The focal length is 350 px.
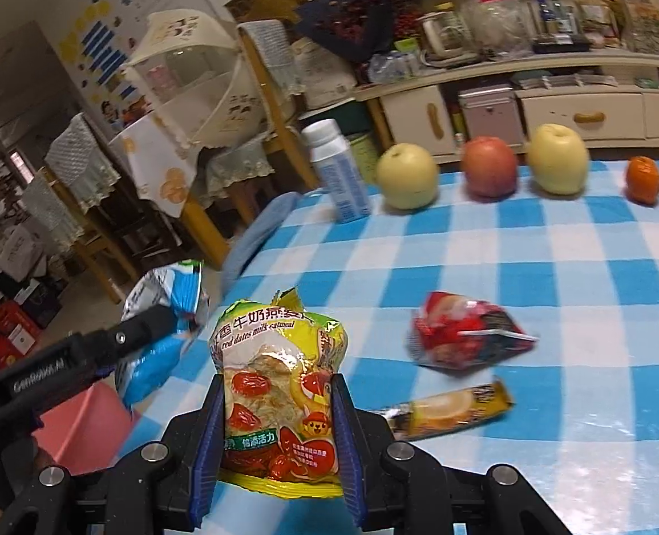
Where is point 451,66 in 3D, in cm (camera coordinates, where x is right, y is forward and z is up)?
(49.1, 114.5, 77.8)

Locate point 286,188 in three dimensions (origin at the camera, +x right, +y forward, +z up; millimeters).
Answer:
(-244, 1999, 461)

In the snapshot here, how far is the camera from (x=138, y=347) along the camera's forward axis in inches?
6.58

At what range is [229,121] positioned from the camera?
128.4 cm

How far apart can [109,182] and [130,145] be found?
0.169 m

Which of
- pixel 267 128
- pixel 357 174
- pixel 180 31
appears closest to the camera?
pixel 357 174

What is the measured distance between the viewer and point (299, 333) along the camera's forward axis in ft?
0.374

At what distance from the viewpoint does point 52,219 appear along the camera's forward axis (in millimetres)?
1397

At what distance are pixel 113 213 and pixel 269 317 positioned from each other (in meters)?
1.672

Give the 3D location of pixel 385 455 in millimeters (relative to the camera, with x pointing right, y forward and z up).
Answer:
(14, 72, -42)

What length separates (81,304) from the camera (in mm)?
2244

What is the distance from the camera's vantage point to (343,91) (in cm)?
143.3

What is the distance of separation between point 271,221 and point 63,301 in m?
3.132

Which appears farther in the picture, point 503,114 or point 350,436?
point 503,114

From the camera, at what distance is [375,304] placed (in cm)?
33.2

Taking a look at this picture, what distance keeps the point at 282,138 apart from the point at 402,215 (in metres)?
1.115

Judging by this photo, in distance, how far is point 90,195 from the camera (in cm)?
123.5

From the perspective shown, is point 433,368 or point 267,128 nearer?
point 433,368

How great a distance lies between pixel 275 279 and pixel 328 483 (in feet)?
1.157

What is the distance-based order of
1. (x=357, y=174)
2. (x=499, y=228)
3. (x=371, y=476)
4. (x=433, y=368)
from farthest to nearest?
(x=357, y=174) > (x=499, y=228) > (x=433, y=368) > (x=371, y=476)

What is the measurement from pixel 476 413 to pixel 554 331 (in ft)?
0.316

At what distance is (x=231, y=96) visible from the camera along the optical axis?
120.3 cm

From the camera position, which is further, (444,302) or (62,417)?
(62,417)
